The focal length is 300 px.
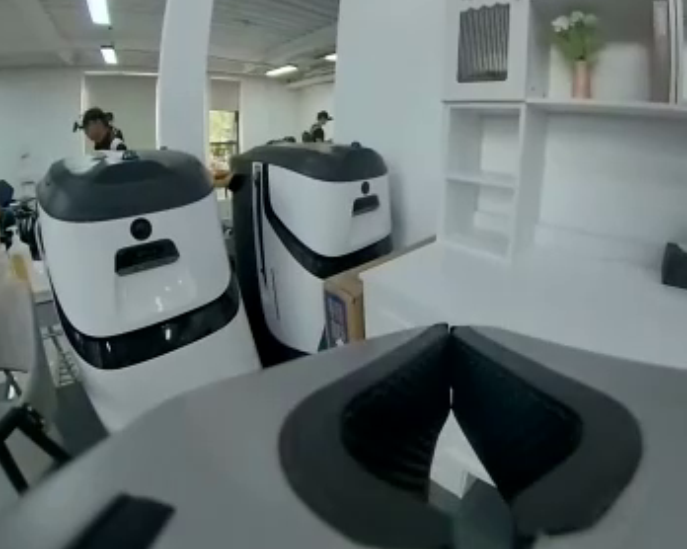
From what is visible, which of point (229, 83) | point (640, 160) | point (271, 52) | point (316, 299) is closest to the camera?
point (640, 160)

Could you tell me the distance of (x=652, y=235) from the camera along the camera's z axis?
1.976 feet

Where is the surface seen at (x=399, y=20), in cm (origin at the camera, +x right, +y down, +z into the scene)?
(18.6, -115.0, 103.5)

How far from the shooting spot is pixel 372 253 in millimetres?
1303

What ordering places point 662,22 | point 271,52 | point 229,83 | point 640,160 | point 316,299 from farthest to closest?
point 229,83 > point 271,52 > point 316,299 > point 640,160 > point 662,22

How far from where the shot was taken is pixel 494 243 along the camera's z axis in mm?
935

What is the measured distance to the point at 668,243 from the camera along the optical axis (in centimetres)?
54.5

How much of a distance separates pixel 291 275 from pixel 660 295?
1217mm

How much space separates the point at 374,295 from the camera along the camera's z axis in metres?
0.839

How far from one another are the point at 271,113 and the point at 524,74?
623.8cm

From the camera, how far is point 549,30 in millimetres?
546

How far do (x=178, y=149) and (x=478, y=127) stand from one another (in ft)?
4.411

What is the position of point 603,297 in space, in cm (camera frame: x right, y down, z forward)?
(63.4, 10.3, 58.7)

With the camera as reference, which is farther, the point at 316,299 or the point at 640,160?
the point at 316,299

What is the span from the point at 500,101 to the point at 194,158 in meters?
0.940

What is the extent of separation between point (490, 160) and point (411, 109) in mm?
450

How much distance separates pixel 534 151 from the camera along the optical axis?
2.347 ft

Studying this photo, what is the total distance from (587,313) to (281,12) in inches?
155.53

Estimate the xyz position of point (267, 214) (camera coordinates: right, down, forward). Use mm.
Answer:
(-302, -224, 1194)

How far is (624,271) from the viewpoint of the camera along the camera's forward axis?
2.143 feet

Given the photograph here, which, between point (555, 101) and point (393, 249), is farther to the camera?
point (393, 249)

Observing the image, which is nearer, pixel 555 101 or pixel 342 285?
pixel 555 101

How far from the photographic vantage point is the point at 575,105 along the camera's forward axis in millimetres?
517
